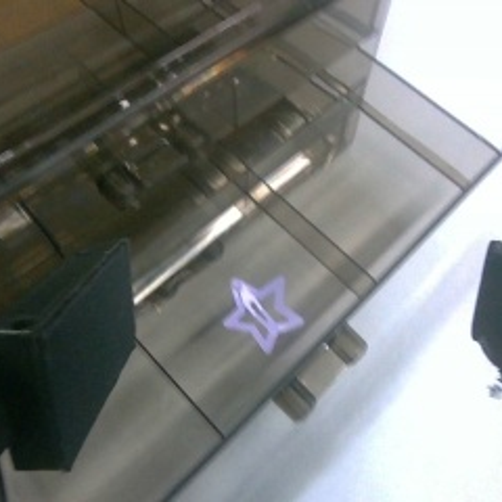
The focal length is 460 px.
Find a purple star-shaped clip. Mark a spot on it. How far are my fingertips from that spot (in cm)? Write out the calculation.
Where the fingertips would meet: at (302, 281), depth ≈ 11.4 cm
Purple star-shaped clip: at (252, 318), depth ≈ 20.2 cm
Ahead = object depth − fingertip depth = 20.2 − 11.4 = 8.8 cm
Right of the fingertips ≈ -1.5 cm
Down from the fingertips ≈ 2.2 cm
Straight-line distance = √(ahead² + right² + down²) = √(8.8² + (-1.5)² + 2.2²) = 9.2 cm
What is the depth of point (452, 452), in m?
0.179
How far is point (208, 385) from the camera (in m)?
0.188
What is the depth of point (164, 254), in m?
0.184
